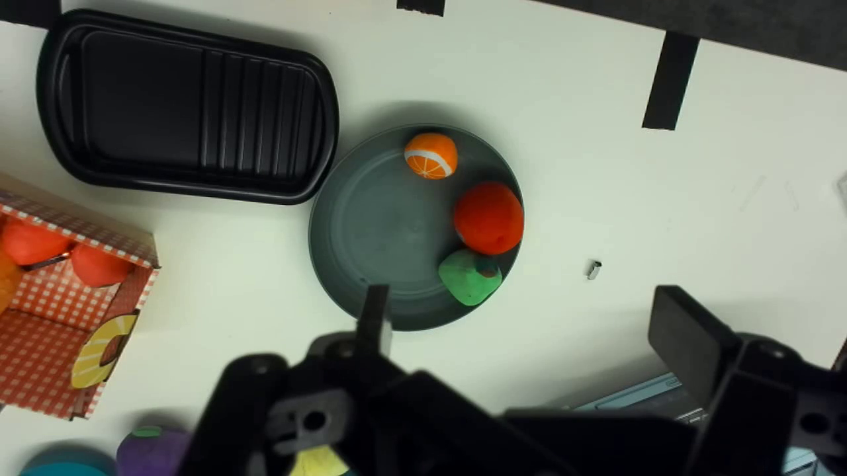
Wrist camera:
The black rectangular tray at (192, 105) and the green toy at (469, 276): which is further from the camera? green toy
Is the width of the green toy at (469, 276) above 10 centimeters? no
What's the distance from my viewpoint to the red ball-like toy at (489, 219)? Measure in cm. Number only. 51.4
